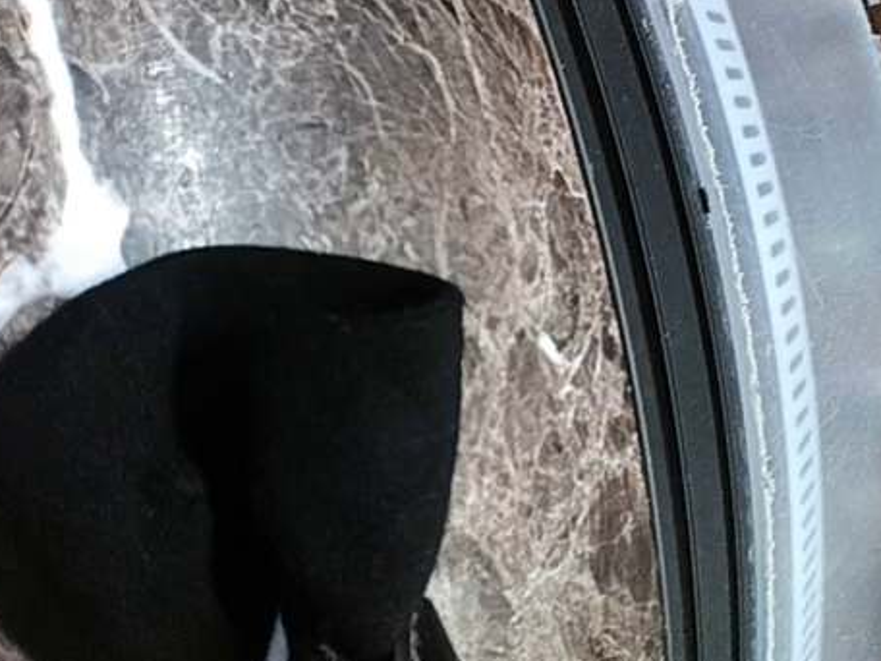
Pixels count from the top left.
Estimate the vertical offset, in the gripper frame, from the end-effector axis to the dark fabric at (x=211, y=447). 3.0 centimeters up.
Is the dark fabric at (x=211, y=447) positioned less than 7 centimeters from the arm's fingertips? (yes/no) Yes.
